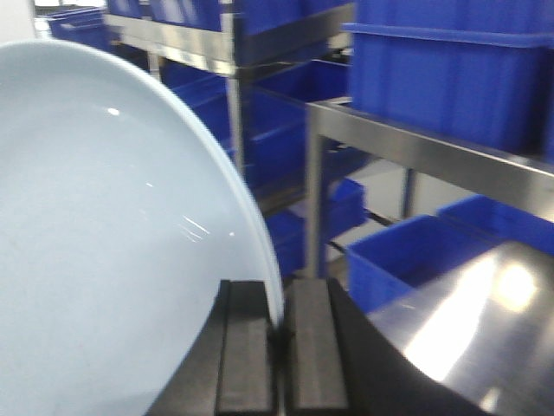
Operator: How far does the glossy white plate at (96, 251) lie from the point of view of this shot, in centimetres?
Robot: 15.8 centimetres
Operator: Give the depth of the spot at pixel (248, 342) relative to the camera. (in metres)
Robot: 0.089 metres
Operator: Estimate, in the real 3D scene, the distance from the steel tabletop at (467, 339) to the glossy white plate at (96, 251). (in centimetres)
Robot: 42.4 centimetres
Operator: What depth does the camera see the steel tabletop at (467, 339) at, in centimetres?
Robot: 45.9 centimetres
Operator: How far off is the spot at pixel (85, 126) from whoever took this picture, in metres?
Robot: 0.149 metres
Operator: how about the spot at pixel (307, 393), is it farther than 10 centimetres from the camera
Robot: No
